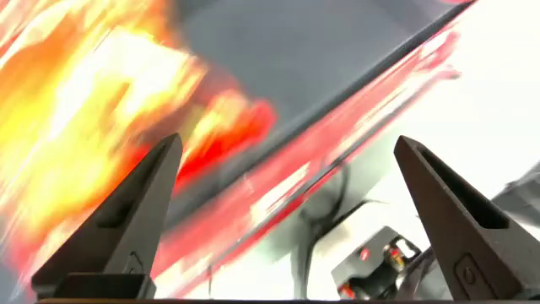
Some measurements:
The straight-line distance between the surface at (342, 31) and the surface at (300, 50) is 0.041m.
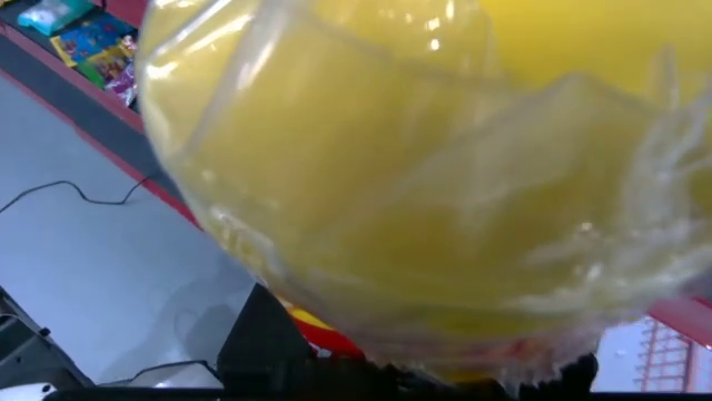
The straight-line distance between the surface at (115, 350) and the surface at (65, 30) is 0.960m.
